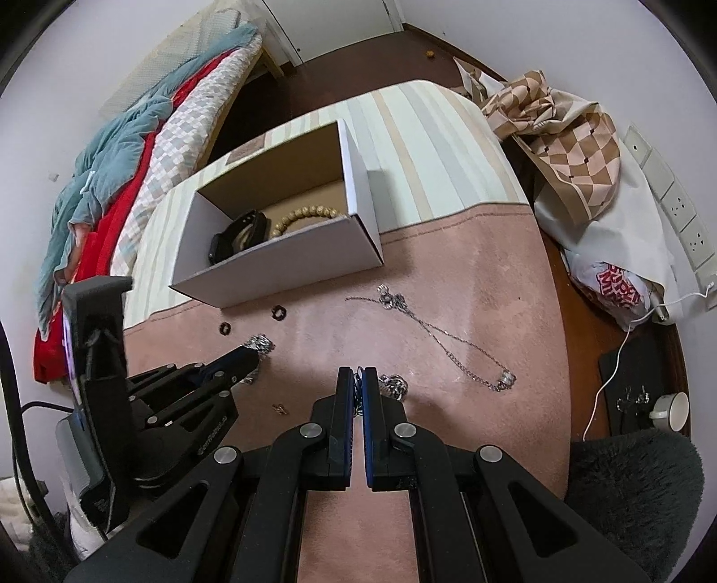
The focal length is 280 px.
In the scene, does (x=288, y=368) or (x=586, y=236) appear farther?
(x=586, y=236)

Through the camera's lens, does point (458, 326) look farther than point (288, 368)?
No

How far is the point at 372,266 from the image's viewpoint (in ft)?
0.721

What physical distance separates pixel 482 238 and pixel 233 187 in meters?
0.249

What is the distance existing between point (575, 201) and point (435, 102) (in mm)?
353

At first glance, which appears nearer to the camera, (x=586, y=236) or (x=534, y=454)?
(x=534, y=454)

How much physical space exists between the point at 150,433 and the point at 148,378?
0.079 m

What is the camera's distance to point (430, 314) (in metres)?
0.196

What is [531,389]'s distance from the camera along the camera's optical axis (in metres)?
0.155

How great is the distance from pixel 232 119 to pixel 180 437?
81.14 inches

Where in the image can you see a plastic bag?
(617,287)

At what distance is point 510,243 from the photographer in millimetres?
191

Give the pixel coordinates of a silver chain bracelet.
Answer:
[395,386]

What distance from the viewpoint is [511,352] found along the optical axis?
0.550 ft

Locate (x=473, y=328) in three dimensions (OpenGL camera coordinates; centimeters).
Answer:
(8.2, -1.6, -18.2)

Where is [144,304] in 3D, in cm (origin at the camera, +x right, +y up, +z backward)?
(-32.9, 0.1, -33.5)

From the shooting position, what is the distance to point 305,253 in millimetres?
191

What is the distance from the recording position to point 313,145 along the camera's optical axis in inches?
8.85

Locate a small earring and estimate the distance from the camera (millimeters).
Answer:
[280,408], 210 millimeters

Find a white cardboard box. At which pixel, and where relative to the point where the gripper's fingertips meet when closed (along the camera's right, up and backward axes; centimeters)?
(287, 269), offset (-5.5, 6.4, -8.0)

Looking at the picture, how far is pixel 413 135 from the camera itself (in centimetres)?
25.8

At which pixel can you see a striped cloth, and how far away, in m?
(426, 148), 0.247 m

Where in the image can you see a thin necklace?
[448, 341]
